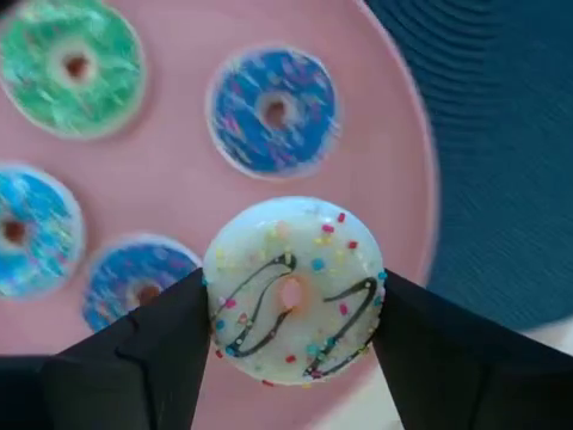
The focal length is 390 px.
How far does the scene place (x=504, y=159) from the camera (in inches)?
7.41

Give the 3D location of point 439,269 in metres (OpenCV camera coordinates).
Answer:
(0.071, 0.026, 0.186)

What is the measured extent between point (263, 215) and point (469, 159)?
133 mm

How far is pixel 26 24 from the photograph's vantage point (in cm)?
12.1

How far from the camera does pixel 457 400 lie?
67 mm

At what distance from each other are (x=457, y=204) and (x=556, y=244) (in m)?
0.057

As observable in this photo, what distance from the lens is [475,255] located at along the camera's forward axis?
0.621ft

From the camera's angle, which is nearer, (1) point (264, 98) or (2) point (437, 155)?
(1) point (264, 98)

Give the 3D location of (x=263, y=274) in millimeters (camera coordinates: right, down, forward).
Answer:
(-5, 14, 88)

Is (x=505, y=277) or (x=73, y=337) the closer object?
(x=73, y=337)

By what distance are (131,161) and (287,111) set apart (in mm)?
62

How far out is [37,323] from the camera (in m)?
0.142

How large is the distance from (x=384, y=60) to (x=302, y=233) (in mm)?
85

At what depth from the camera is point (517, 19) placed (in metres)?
0.184

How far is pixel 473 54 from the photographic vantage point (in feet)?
0.594

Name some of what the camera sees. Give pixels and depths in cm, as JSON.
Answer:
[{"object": "green donut", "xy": [72, 66], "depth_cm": 12.7}, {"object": "white donut", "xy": [293, 293], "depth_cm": 8.9}]

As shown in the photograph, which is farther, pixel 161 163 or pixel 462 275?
pixel 462 275

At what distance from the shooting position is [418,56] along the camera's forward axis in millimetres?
176
